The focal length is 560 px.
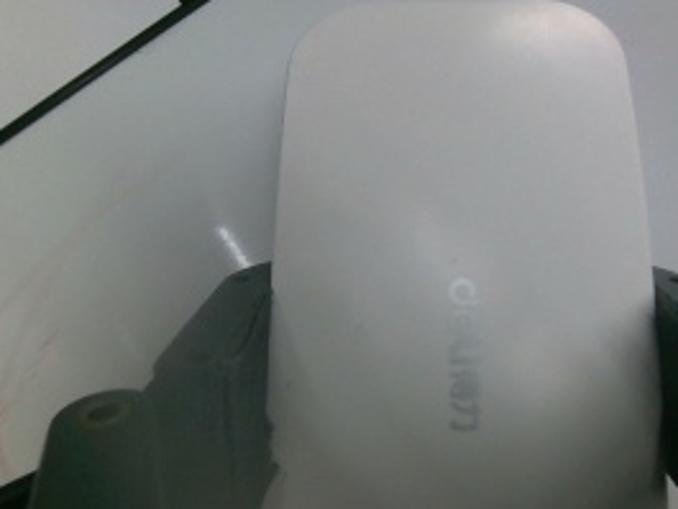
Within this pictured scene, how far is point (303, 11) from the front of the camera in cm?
13.2

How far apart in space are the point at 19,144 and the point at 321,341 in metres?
0.09

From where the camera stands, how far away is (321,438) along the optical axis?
0.08 m

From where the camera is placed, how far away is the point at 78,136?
0.13 m

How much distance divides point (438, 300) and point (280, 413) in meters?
0.03

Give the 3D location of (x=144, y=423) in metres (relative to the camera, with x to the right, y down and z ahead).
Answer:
(-0.021, 0.019, 0.063)

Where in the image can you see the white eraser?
(461,292)

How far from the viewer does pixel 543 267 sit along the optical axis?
0.08 metres

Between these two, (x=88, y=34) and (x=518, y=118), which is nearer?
(x=518, y=118)

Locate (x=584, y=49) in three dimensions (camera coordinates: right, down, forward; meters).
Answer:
(0.043, -0.036, 0.094)

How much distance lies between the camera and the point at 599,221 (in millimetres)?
85

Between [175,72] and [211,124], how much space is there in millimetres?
16

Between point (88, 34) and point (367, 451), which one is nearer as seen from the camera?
point (367, 451)

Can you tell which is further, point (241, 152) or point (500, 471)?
point (241, 152)

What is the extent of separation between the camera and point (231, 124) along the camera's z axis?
0.13m

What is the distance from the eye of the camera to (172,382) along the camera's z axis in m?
0.07

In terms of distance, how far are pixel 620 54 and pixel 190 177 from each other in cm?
9.1

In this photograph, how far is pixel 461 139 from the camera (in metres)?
0.09
